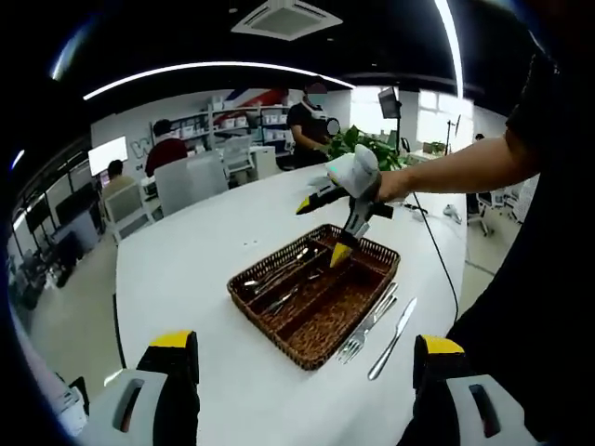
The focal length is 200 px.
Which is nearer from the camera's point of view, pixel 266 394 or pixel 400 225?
pixel 266 394

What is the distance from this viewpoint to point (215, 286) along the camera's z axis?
0.44 meters

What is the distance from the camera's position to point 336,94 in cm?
491.6

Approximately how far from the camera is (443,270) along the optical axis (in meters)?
0.47

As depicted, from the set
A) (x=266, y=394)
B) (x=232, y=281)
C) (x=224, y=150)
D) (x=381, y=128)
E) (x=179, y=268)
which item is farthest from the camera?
(x=381, y=128)

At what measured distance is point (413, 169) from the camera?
11.91 inches

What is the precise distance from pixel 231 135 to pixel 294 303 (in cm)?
537.0

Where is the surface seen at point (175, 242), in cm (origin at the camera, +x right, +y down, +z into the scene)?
(-50.5, 0.2, 61.9)

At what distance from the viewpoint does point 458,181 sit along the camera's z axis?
25.1 centimetres

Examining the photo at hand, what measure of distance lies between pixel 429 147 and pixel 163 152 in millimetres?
4551

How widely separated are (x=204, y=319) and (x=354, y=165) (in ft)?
1.35

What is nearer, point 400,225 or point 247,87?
point 400,225

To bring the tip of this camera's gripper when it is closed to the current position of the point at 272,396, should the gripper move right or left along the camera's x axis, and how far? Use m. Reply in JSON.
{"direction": "left", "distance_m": 0.054}

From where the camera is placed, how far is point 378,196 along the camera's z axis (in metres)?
0.31

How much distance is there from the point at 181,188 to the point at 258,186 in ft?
1.61

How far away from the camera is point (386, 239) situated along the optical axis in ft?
1.99

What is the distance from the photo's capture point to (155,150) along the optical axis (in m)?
1.45

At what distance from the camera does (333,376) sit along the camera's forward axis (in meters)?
0.26

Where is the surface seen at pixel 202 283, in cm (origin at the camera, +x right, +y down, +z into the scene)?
(-27.7, 11.0, 44.8)

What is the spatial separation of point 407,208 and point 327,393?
0.81 meters

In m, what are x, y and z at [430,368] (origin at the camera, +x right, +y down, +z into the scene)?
(0.055, 0.057, 0.062)

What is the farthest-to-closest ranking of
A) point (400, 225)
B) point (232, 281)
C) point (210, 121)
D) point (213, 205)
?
point (210, 121) → point (213, 205) → point (400, 225) → point (232, 281)

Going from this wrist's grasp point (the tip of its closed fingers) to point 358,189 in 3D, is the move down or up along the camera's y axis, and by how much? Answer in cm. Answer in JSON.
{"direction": "up", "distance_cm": 13.1}

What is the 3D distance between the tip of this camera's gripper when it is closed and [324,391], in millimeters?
219

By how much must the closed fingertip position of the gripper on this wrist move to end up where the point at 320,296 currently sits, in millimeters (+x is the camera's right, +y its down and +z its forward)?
(25, 59, 254)

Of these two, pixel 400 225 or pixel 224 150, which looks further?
pixel 224 150

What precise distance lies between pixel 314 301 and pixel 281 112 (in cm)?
597.4
